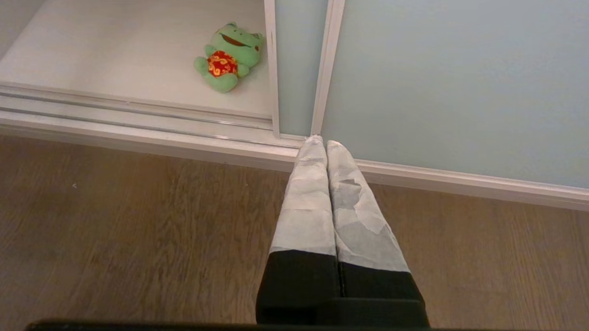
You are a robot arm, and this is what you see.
**How far away does the point at column 460, row 134 sit from the point where this was shot?
[A] 1211 millimeters
[B] 568 millimeters**
B

**Which of the point at column 287, row 42 or the point at column 433, row 254 is the shorter distance from the camera?
[A] the point at column 433, row 254
[B] the point at column 287, row 42**
B

**Distance of the wooden floor located at column 128, row 221 from the lens?
[A] 1058 millimeters
[B] 1606 millimeters
[C] 698 millimeters
[D] 2436 millimeters**
C

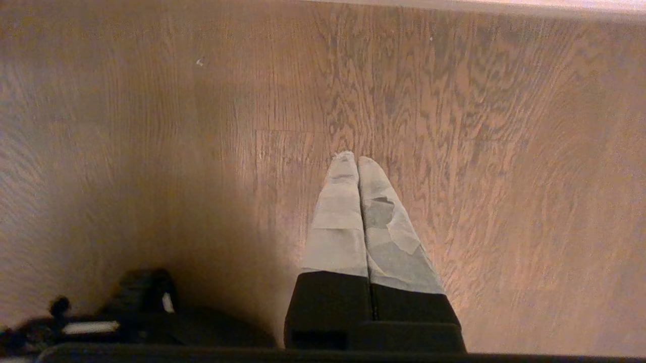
**How far away does the floor located at column 504, row 176 sit from the point where this was shot?
[A] 633 millimeters
[B] 295 millimeters**
A

**Distance of the point at column 283, row 160 from the lens?
[A] 386 millimeters
[B] 154 millimeters
[C] 244 millimeters
[D] 612 millimeters**
D

